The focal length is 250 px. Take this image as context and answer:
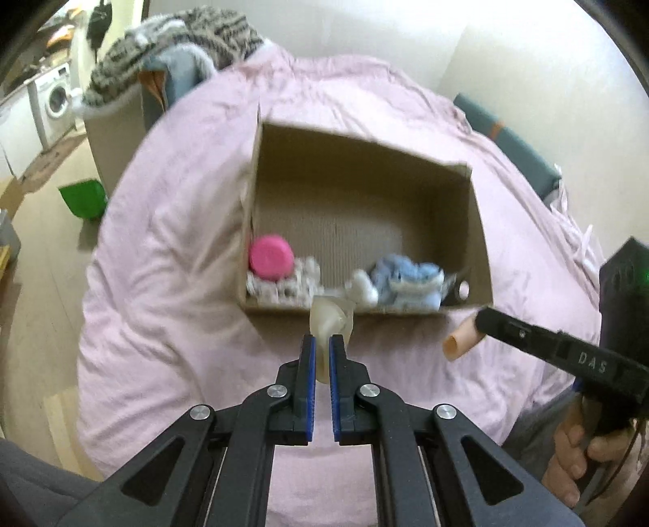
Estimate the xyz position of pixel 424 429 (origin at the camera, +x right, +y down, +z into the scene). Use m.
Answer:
(0.032, 0.049, 0.064)

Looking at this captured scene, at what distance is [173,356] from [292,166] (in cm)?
25.5

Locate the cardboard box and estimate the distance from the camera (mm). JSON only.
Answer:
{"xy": [365, 161], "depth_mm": 279}

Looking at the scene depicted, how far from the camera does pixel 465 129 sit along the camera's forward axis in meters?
1.01

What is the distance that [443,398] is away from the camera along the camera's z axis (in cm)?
24.6

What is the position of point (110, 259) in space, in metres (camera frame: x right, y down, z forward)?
(-0.278, -0.021, 0.242)

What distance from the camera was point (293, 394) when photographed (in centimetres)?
8.3

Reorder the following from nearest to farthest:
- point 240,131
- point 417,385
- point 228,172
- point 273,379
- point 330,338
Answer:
point 330,338, point 273,379, point 417,385, point 228,172, point 240,131

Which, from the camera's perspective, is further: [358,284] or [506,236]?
[506,236]

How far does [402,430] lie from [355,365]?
4.0 cm

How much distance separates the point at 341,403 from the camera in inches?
2.99

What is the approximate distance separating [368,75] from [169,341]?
5.085ft

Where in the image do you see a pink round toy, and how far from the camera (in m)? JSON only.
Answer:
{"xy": [271, 258], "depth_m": 0.253}

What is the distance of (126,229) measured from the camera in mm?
263

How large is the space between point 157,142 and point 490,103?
6.073ft

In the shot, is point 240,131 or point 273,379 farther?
point 240,131

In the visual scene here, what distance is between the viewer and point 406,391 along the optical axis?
0.817 feet

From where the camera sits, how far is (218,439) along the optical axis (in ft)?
0.21

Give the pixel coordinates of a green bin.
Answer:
(83, 200)

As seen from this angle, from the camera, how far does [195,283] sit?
268mm
